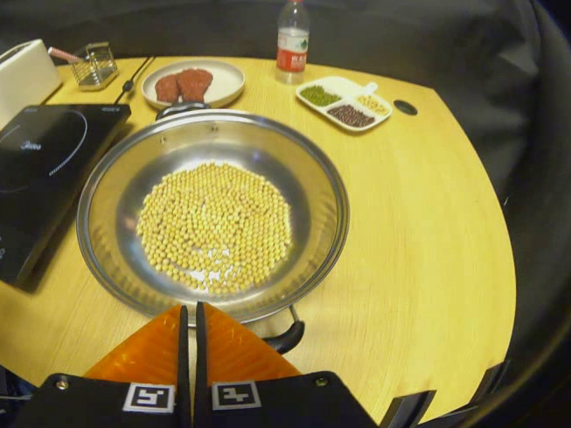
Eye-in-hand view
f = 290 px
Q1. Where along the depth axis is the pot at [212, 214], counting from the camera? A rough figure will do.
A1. 31 cm

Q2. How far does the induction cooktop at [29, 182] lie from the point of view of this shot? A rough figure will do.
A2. 25 cm

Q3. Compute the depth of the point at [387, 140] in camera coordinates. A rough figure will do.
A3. 46 cm

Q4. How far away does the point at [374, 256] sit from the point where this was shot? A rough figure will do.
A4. 33 cm

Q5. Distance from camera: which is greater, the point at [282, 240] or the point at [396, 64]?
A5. the point at [396, 64]

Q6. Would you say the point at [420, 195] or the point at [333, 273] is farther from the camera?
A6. the point at [420, 195]

